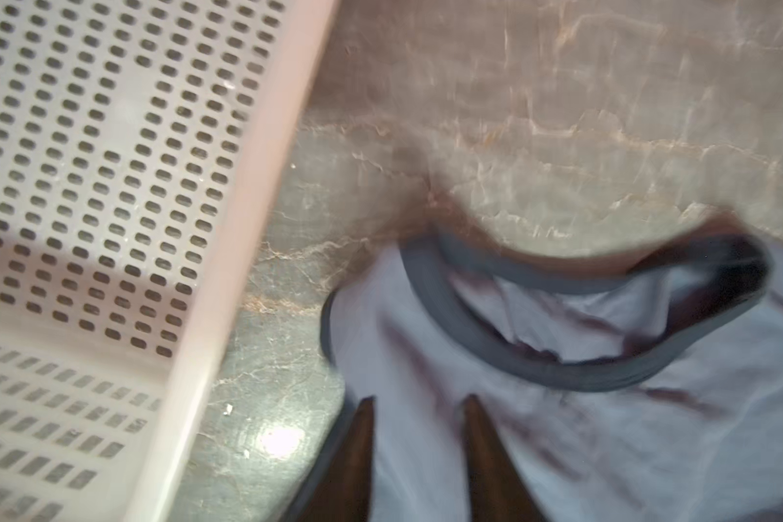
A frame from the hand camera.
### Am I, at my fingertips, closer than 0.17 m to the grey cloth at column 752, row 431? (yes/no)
no

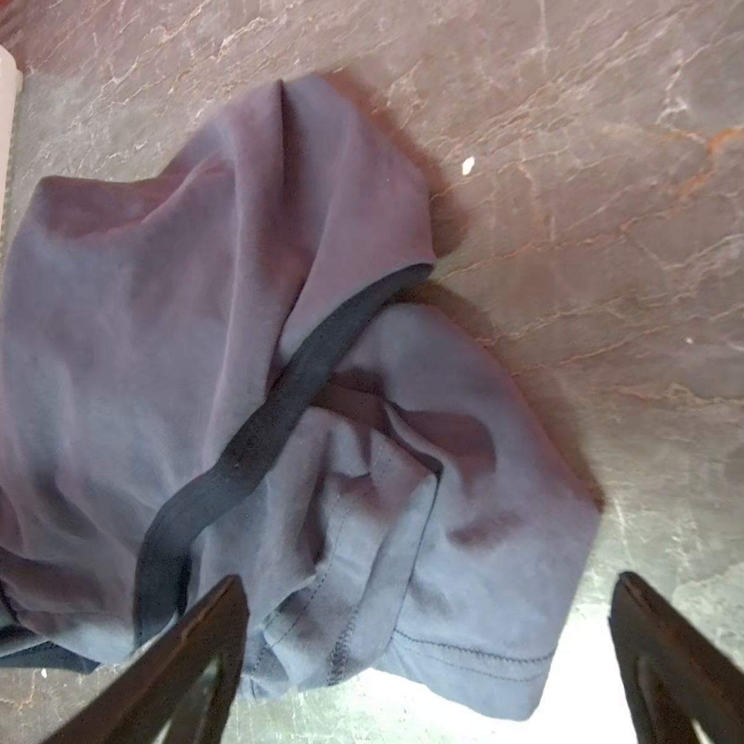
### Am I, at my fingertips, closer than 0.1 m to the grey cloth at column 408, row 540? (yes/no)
yes

